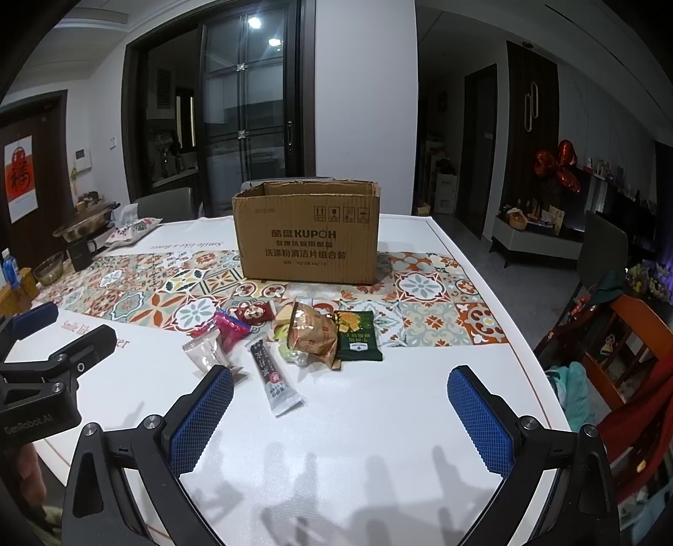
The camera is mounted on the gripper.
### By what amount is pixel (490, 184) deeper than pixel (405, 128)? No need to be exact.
Roughly 3 ft.

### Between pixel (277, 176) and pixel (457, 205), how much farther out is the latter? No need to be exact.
Roughly 6 ft.

